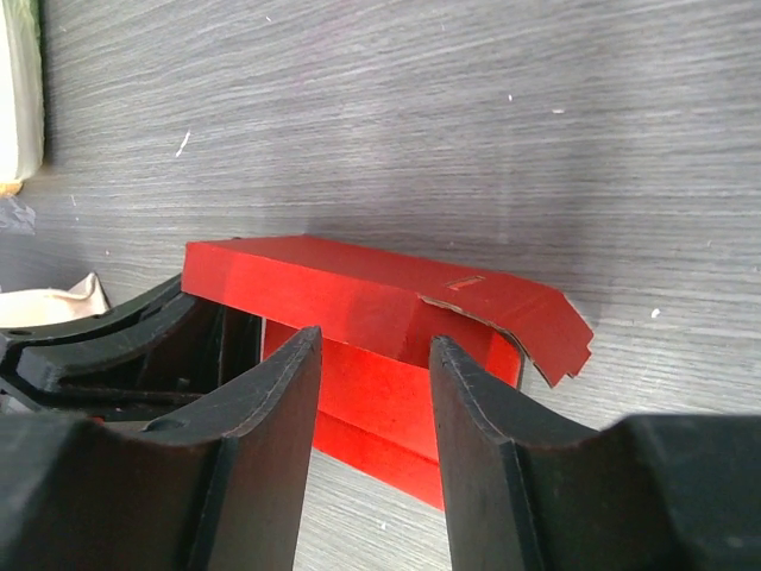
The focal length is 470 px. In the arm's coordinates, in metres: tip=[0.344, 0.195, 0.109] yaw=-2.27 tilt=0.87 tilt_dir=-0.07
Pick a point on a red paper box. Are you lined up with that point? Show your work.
Red paper box: pixel (378, 303)
Where the gripper would land, going straight down: (386, 335)
Gap right in the image ≈ -0.006 m
Gap up in the image ≈ 0.010 m
Image right, in the arm's axes = (cos(yaw), sin(yaw)) = (cos(-2.27), sin(-2.27)) = (-0.644, -0.765)
Image up, in the arm's axes = (-sin(yaw), cos(yaw)) = (0.765, -0.644)
Move = gap right · image right + gap up · image up = -0.006 · (-0.644, -0.765) + 0.010 · (0.765, -0.644) = (0.012, -0.002) m
Goal = tip + move = (0.344, 0.195) + (0.012, -0.002) = (0.356, 0.193) m
Length of the move = √(0.012² + (-0.002)²) = 0.012 m
Lined up (within 0.02 m)? 0.012 < 0.02, so yes
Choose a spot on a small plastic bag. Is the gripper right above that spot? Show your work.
Small plastic bag: pixel (21, 110)
Where the gripper would land, going straight down: (386, 335)
Gap right in the image ≈ -0.408 m
Gap up in the image ≈ 0.113 m
Image right, in the arm's axes = (cos(yaw), sin(yaw)) = (cos(-2.27), sin(-2.27)) = (-0.644, -0.765)
Image up, in the arm's axes = (-sin(yaw), cos(yaw)) = (0.765, -0.644)
Move = gap right · image right + gap up · image up = -0.408 · (-0.644, -0.765) + 0.113 · (0.765, -0.644) = (0.349, 0.239) m
Goal = tip + move = (0.344, 0.195) + (0.349, 0.239) = (0.693, 0.434) m
Length of the move = √(0.349² + 0.239²) = 0.423 m
Lined up (within 0.02 m)? 0.423 ≥ 0.02, so no
